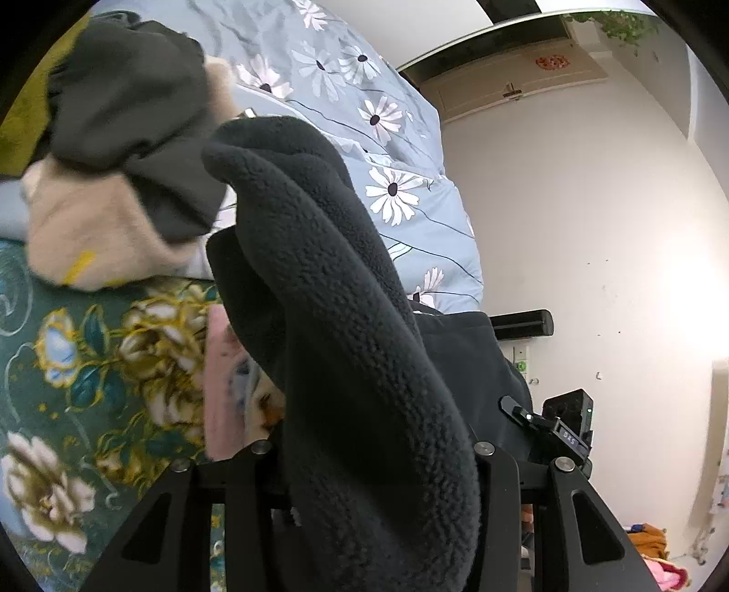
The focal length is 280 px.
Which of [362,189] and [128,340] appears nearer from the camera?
[128,340]

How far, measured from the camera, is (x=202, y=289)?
31.1 cm

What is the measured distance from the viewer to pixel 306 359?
0.070 metres

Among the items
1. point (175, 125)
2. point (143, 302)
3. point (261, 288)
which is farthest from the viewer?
point (143, 302)

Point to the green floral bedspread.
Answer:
(91,364)

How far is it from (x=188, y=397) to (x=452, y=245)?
0.605 meters

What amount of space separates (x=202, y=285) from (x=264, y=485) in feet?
1.035

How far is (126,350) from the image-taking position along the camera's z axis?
0.244 meters

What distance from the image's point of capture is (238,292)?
0.341 ft

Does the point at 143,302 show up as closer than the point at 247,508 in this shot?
No

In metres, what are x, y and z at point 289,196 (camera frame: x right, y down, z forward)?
(-0.020, -0.030, 0.066)

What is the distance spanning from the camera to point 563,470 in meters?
0.058

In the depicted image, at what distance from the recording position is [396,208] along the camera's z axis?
55.9 centimetres

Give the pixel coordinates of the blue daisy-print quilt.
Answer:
(391, 150)

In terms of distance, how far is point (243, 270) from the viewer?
0.333 ft

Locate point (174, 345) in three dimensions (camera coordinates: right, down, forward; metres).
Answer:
(-0.226, 0.038, 0.276)

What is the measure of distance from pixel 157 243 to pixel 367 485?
288 millimetres

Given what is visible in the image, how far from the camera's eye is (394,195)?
56.3cm

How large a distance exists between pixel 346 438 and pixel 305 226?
54 mm
